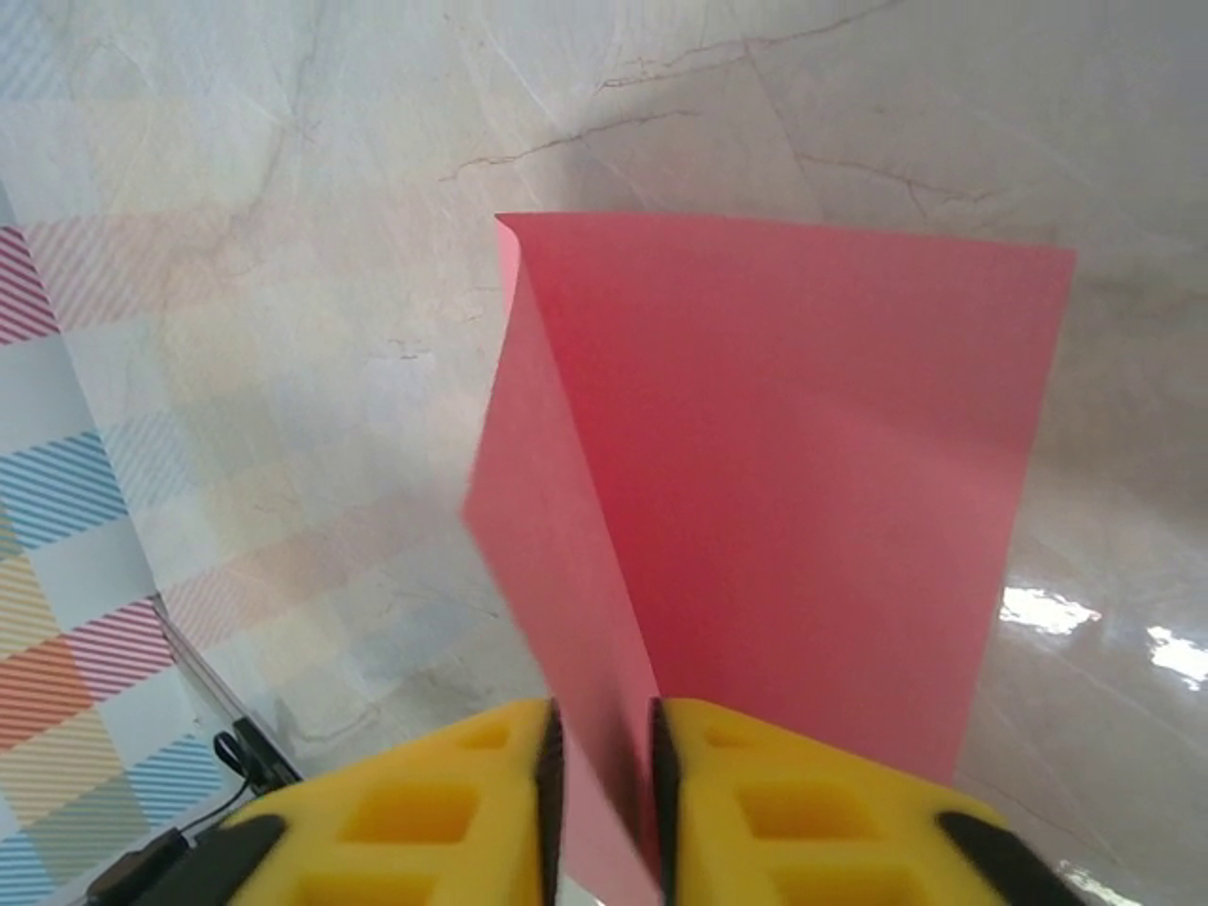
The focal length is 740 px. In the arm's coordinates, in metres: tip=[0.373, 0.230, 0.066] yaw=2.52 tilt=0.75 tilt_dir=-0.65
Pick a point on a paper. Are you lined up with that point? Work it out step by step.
Paper: at (812, 472)
Where the gripper would land, going straight down: (823, 553)
Error right in the image ≈ -0.003 m
Error up in the image ≈ 0.015 m
Image right, in the arm's axes = (cos(yaw), sin(yaw)) = (cos(2.52), sin(2.52)) = (-0.813, 0.582)
Image up, in the arm's axes = (-sin(yaw), cos(yaw)) = (-0.582, -0.813)
Move = error right × image right + error up × image up = -0.003 × (-0.813, 0.582) + 0.015 × (-0.582, -0.813) = (-0.006, -0.014) m
New position = tip + move = (0.373, 0.230) + (-0.006, -0.014) = (0.367, 0.216) m
Length of the move = √((-0.006)² + (-0.014)²) = 0.015 m
Lined up (within 0.02 m)? 0.015 < 0.02, so yes
